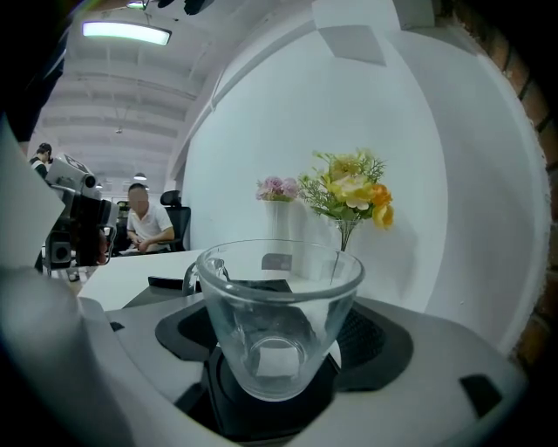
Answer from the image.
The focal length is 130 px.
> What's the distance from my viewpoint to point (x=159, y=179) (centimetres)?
Around 391.6 centimetres.
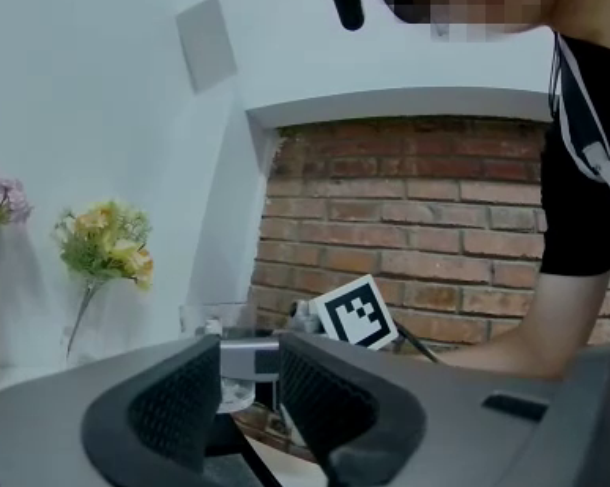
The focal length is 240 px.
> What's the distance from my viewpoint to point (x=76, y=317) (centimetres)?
Around 28.3 centimetres.
